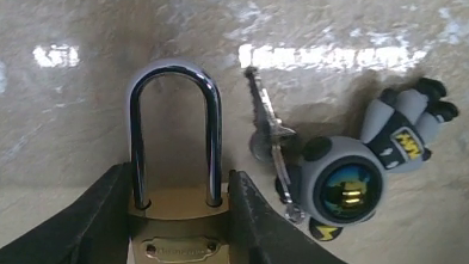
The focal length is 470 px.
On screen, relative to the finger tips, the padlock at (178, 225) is lower.
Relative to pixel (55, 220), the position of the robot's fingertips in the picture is higher.
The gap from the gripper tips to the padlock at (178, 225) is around 0.8 inches.
